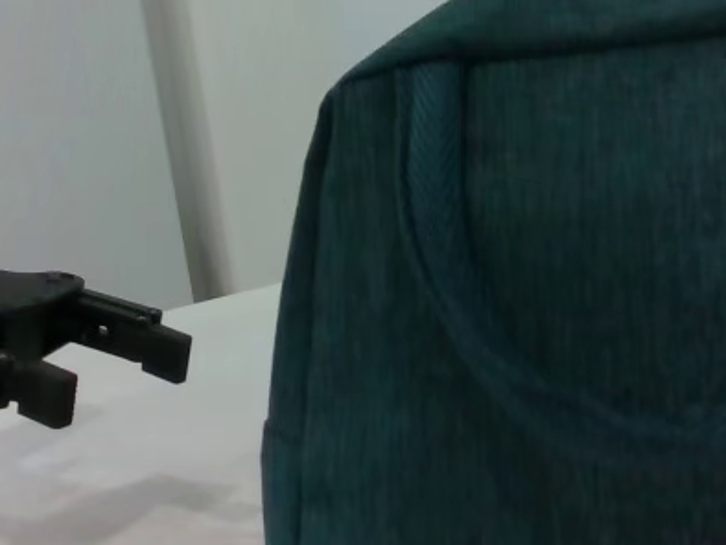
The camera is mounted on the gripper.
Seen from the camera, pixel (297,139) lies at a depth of 1.09 meters.
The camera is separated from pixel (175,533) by 0.45 meters.
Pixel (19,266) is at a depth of 1.32 meters.
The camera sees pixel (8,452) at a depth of 0.54 meters.
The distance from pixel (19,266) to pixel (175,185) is 0.21 meters.
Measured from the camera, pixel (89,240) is 1.33 meters away.
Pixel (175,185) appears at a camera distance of 1.35 meters.
